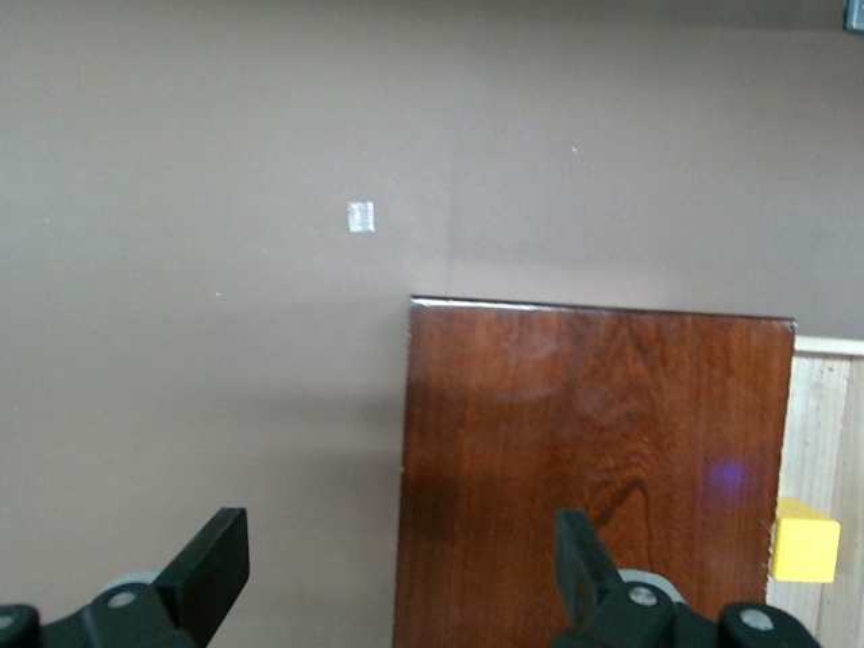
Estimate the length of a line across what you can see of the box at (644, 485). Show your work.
Actual size ~ 25.4 cm
Endpoints: (403, 473), (776, 492)
Apparent size = sqrt((776 - 403)**2 + (492 - 473)**2) = 373 px
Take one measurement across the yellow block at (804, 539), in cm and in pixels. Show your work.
Actual size ~ 6.0 cm
Endpoints: (799, 582), (809, 505)
Apparent size = sqrt((809 - 799)**2 + (582 - 505)**2) = 78 px
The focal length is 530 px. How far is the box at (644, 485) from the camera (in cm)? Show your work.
Depth = focal length * actual size / apparent size = 530 * 25.4 / 373 = 36.1 cm
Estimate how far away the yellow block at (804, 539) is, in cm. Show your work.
Depth = focal length * actual size / apparent size = 530 * 6.0 / 78 = 40.8 cm
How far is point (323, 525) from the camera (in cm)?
55.6
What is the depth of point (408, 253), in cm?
54.0
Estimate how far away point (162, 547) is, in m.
0.55
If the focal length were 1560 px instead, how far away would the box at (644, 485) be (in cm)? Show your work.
Depth = focal length * actual size / apparent size = 1560 * 25.4 / 373 = 106.2 cm
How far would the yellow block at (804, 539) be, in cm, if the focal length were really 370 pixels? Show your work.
Depth = focal length * actual size / apparent size = 370 * 6.0 / 78 = 28.5 cm
